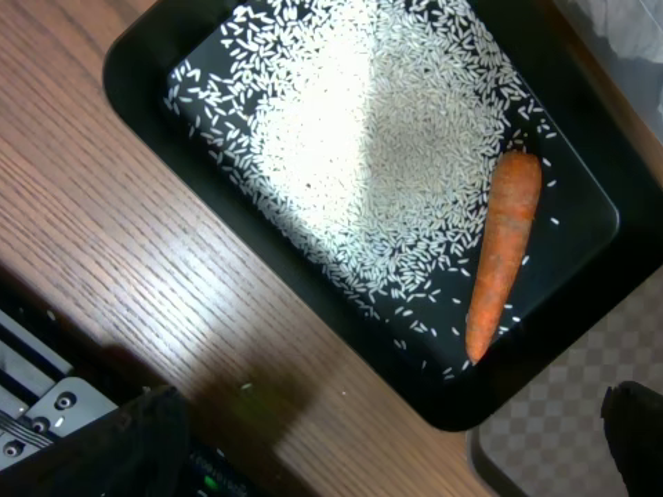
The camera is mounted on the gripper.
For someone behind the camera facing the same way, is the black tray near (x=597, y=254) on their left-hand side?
No
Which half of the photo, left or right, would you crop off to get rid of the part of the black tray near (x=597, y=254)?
Right
